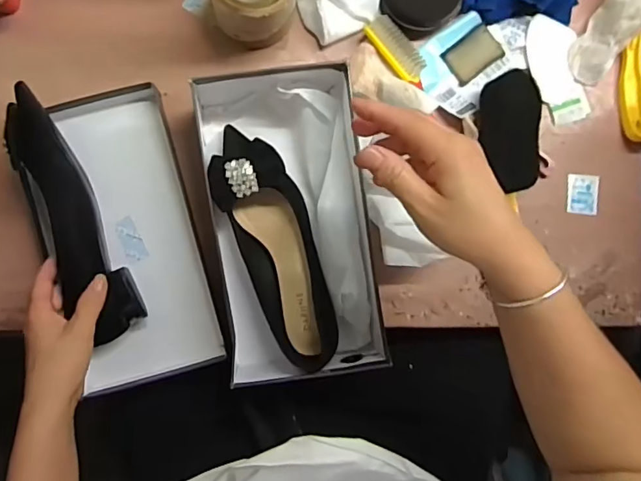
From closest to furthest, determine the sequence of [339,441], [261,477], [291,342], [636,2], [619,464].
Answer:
[619,464], [261,477], [339,441], [291,342], [636,2]

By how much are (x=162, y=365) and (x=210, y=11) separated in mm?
398

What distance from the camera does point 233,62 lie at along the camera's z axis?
0.557 meters

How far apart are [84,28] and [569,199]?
0.584 metres

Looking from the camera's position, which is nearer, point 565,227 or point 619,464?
point 619,464

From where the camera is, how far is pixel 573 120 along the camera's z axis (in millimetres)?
600

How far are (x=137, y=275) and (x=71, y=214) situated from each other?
0.102 meters

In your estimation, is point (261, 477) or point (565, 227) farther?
point (565, 227)

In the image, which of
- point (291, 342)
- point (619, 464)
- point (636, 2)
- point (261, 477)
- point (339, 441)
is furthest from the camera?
point (636, 2)

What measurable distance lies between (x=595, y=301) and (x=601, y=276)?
3.0 cm

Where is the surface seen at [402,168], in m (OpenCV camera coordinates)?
(0.054, -0.048, 0.336)

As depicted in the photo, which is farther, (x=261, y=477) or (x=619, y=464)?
(x=261, y=477)

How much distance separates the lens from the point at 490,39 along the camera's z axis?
576mm

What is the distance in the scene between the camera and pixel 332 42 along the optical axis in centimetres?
55.8

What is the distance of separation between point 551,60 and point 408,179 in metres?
0.367

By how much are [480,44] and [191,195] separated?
367 millimetres

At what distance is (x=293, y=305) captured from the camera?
51.8cm

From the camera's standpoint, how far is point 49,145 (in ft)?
1.532

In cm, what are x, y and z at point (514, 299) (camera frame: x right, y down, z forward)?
(13.0, 4.0, 34.7)

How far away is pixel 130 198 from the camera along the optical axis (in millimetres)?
544

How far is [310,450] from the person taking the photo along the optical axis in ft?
1.471

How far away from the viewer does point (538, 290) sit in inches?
13.35

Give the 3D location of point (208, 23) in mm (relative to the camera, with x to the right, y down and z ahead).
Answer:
(-125, -240, 547)
